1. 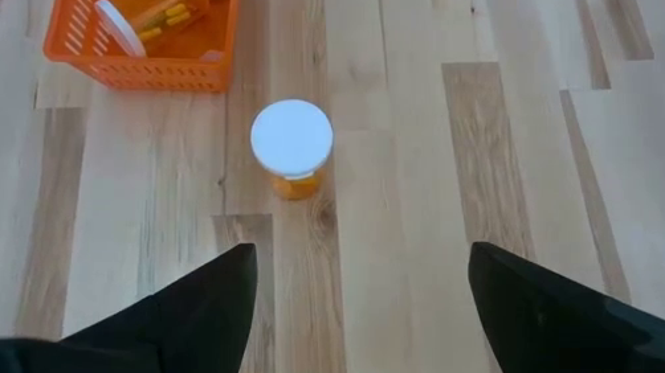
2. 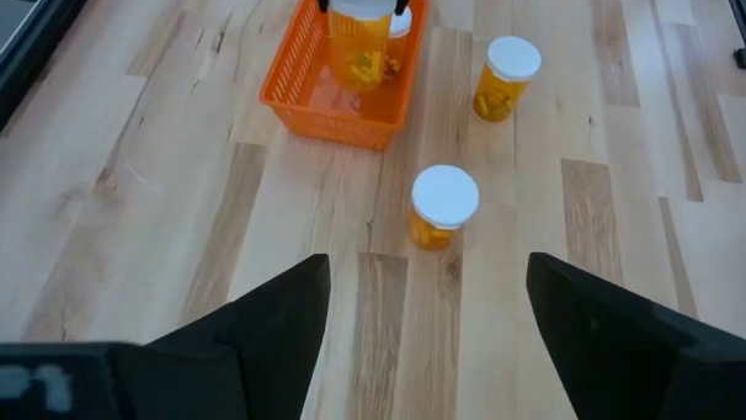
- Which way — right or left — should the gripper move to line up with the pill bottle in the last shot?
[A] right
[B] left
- [A]
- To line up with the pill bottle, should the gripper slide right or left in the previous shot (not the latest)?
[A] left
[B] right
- [A]
